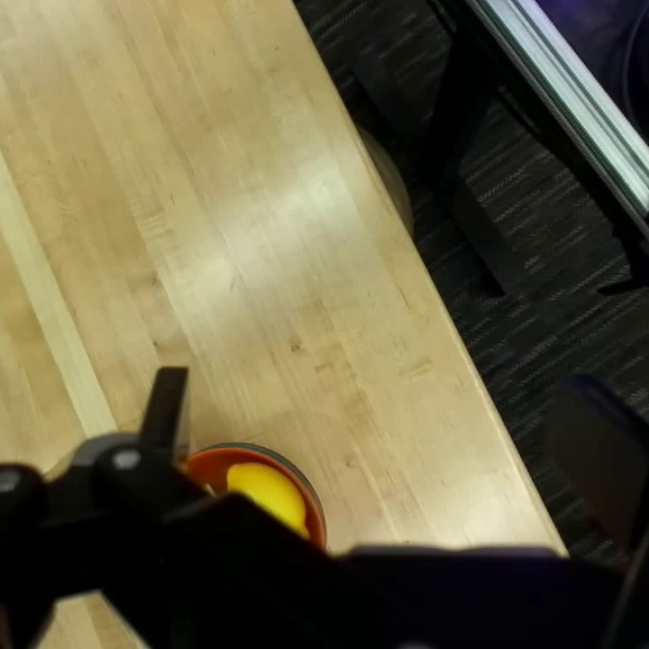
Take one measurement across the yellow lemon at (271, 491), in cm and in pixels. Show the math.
Physical span ~ 5.7 cm
Edges: (231, 466), (305, 513)
Span in the image = sqrt((305 - 231)**2 + (513 - 466)**2) = 88 px
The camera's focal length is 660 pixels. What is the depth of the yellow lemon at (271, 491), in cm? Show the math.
Distance from the camera = focal length * physical span / span in the image = 660 * 5.7 / 88 = 42.8 cm
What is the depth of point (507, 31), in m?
0.456
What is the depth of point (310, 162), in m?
0.497
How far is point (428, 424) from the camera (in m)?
0.473
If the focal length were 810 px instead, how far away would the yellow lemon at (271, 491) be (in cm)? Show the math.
Distance from the camera = focal length * physical span / span in the image = 810 * 5.7 / 88 = 52.5 cm
